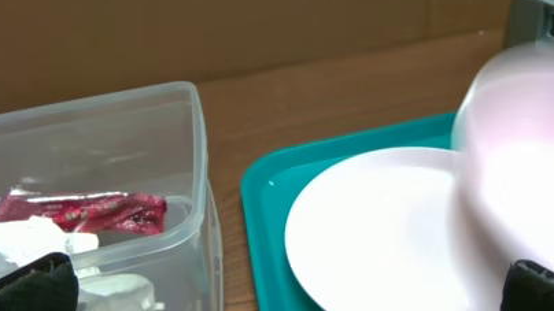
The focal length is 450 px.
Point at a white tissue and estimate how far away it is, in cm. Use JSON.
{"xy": [118, 299], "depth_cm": 21.6}
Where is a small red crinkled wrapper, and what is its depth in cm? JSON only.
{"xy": [115, 210], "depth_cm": 32.9}
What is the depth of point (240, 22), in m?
0.58
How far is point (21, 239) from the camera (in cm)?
28.7
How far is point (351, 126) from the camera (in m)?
0.47
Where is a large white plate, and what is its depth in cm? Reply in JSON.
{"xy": [392, 269], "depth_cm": 29.7}
